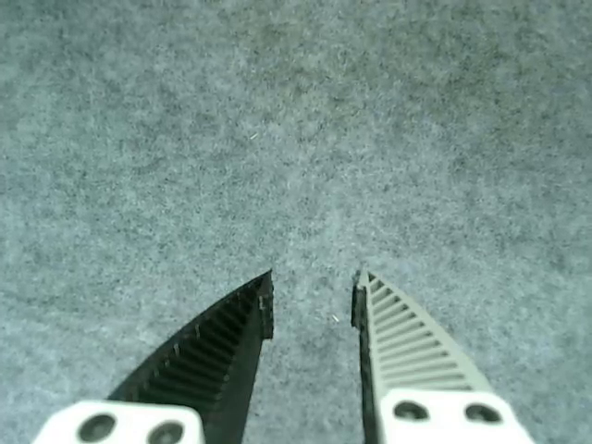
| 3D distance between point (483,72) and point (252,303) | 121 millimetres |
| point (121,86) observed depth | 153 millimetres |
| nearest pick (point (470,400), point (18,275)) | point (470,400) |
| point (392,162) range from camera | 154 millimetres |
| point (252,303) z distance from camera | 115 millimetres |
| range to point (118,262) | 149 millimetres |
